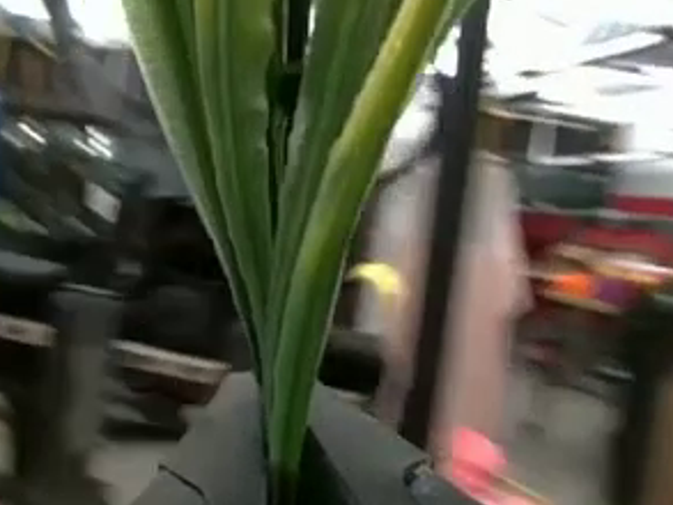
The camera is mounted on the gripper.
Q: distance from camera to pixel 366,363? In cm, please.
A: 32.4 cm
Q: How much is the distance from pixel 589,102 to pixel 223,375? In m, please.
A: 5.177 m
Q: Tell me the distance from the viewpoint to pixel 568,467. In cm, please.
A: 443.9 cm
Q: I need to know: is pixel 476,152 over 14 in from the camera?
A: yep
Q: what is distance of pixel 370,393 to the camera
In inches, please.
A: 13.1 in
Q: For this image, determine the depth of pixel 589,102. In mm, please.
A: 5137 mm
